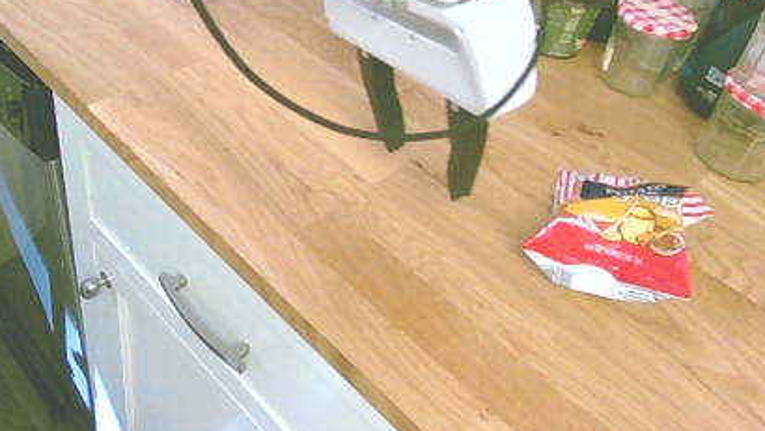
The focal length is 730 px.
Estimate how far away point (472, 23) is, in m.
0.41
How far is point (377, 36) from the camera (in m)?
0.53
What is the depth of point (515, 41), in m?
0.42
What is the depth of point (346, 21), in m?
0.56
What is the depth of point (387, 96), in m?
0.58
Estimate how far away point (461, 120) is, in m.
0.48
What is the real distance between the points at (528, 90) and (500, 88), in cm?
2.4
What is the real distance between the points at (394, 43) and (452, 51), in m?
0.07
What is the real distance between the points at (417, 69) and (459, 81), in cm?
4.6
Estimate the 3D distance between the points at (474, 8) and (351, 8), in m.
0.14
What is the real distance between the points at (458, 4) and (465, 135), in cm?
11.0
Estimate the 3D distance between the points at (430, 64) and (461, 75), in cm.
3.2
